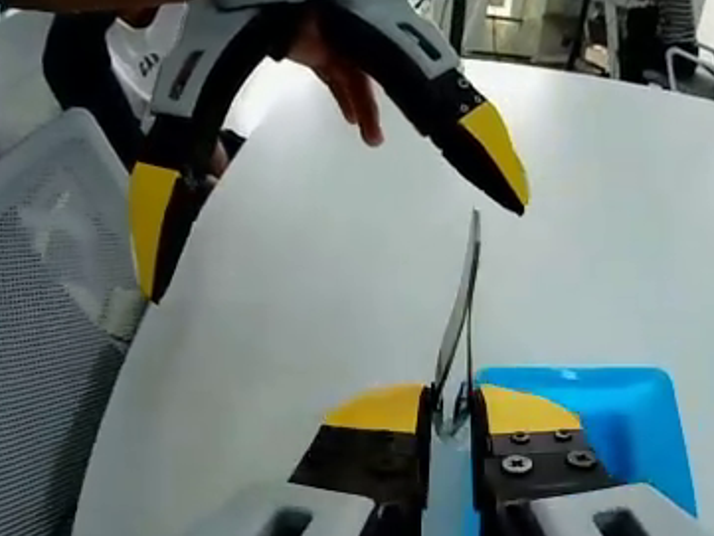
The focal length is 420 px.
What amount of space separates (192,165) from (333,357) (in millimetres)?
177

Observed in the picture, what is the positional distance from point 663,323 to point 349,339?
25.4cm

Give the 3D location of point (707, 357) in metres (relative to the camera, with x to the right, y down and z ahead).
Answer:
(0.272, 0.088, 0.246)

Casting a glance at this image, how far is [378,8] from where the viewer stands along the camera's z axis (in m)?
0.17

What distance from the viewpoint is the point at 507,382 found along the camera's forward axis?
0.22 meters

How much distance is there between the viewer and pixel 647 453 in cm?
19.5

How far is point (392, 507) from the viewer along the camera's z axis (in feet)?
0.21

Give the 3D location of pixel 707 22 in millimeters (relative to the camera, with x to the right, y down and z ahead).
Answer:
(3284, -2303, 2429)

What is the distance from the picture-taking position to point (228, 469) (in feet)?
0.78

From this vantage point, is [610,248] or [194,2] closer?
[194,2]

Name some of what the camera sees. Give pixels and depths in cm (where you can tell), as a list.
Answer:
- container (622, 457): 21.1 cm
- tweezers (463, 311)

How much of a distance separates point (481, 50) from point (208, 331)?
294.4 centimetres

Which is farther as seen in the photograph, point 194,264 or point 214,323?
point 194,264

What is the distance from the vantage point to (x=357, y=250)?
1.171ft

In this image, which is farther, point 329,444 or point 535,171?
point 535,171

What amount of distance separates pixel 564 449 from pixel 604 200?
0.39m

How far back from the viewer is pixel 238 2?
0.494ft

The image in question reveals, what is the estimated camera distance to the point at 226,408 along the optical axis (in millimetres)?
266
